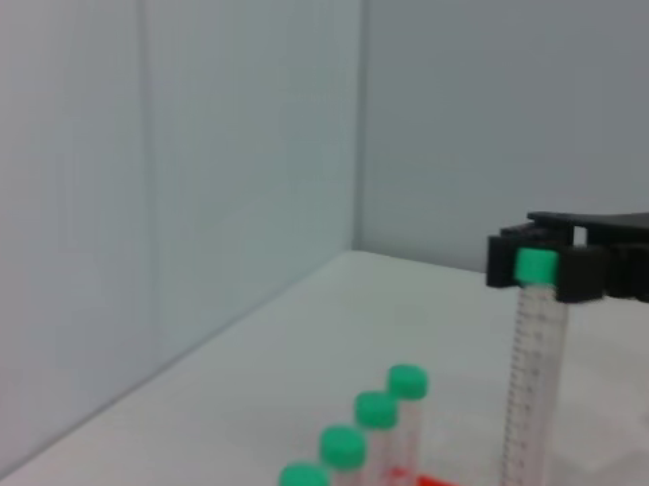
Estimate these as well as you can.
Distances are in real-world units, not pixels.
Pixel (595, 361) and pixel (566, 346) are 1 inch apart.
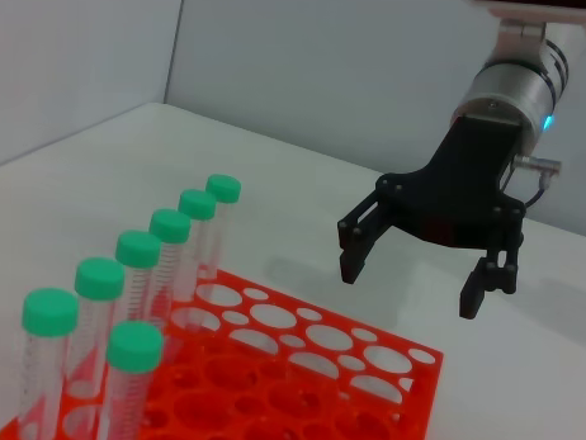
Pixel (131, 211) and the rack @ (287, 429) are 13 inches apart.
